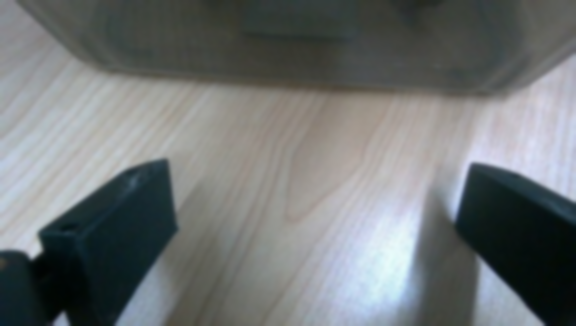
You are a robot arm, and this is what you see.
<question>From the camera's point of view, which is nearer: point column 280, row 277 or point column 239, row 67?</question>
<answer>Point column 280, row 277</answer>
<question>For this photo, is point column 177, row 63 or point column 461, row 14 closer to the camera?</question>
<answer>Point column 461, row 14</answer>
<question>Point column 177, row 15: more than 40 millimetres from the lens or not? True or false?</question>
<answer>True</answer>
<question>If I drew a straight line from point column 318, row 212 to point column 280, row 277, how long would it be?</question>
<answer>24 millimetres</answer>
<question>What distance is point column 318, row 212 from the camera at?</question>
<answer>98 millimetres</answer>
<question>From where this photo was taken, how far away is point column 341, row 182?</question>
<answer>103 millimetres</answer>
